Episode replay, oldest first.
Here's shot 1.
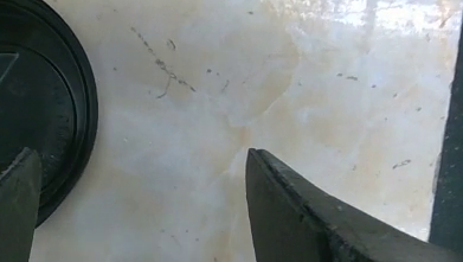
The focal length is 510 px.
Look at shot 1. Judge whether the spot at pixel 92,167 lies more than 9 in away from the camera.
No.
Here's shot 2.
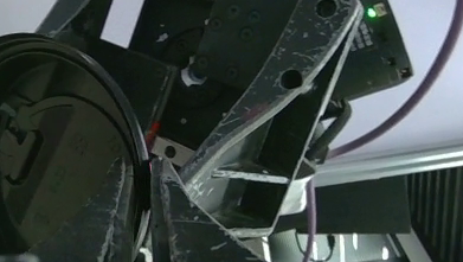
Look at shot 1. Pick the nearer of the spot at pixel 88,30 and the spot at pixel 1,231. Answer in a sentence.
I'd say the spot at pixel 1,231.
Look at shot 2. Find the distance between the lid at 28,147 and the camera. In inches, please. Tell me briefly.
Somewhere near 6.6 in.
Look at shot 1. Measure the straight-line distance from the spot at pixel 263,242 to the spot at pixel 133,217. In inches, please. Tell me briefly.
Roughly 2.4 in.
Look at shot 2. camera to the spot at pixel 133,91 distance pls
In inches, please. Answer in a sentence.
I'd estimate 9.3 in.
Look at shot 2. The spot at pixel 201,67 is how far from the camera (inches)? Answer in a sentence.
The camera is 9.1 in from the spot at pixel 201,67.
